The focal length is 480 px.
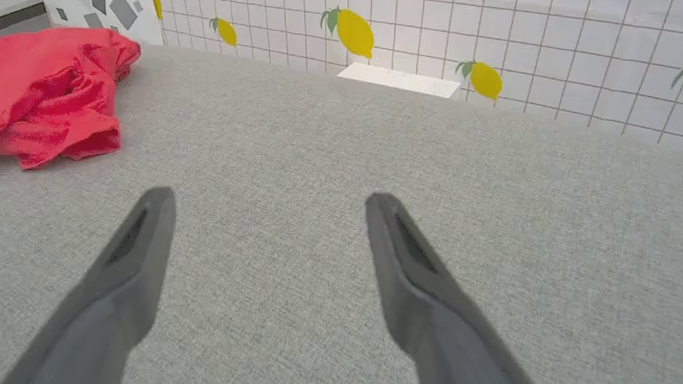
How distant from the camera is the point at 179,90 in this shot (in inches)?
15.66

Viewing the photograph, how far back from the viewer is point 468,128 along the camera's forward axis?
1.160ft

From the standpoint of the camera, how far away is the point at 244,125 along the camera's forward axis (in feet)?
1.135

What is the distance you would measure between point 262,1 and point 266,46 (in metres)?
0.096

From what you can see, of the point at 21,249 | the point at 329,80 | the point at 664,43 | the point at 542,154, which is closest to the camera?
the point at 21,249

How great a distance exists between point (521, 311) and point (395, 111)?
19.0cm

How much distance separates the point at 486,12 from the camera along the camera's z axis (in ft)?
2.558

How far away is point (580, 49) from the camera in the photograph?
0.749 metres

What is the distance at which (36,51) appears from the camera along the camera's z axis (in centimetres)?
35.5

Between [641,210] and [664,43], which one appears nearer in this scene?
[641,210]

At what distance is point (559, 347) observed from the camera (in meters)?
0.210

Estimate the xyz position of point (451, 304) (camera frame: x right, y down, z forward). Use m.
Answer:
(0.017, 0.018, 0.084)

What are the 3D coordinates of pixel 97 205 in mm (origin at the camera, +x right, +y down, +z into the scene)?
(-146, 9, 271)

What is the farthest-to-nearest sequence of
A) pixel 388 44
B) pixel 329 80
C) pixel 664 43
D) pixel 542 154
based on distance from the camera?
pixel 388 44
pixel 664 43
pixel 329 80
pixel 542 154

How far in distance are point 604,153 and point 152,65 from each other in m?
0.380

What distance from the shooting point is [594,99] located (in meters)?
0.779

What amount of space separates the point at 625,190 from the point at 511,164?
0.059 metres

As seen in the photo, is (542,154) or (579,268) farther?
(542,154)

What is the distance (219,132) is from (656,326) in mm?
262

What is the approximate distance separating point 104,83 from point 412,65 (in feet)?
2.108

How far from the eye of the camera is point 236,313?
21.7cm

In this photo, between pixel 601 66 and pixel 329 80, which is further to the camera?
pixel 601 66

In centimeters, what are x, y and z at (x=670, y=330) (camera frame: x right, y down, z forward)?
(13.0, 5.5, 22.1)
